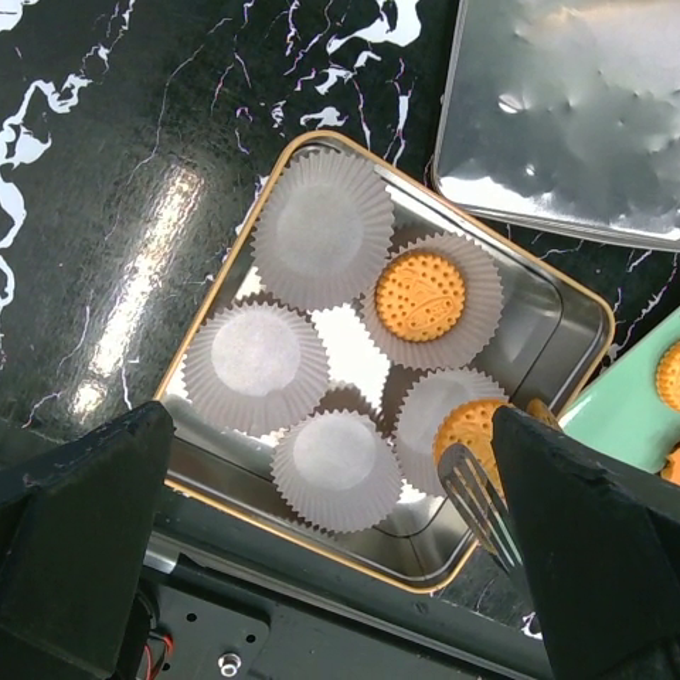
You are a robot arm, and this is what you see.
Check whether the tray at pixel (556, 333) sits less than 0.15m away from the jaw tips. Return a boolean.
False
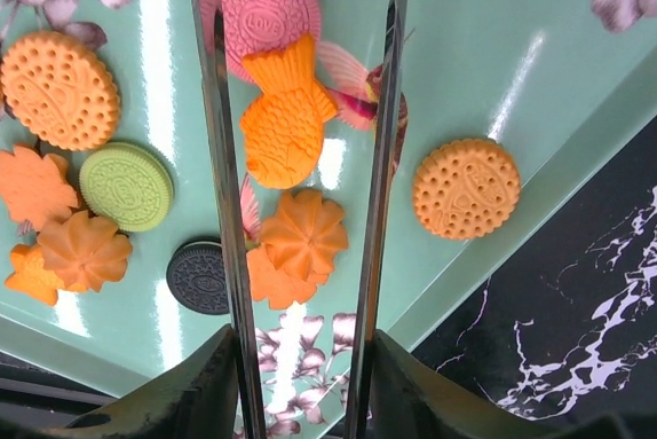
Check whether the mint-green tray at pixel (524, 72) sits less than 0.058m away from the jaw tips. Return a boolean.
False
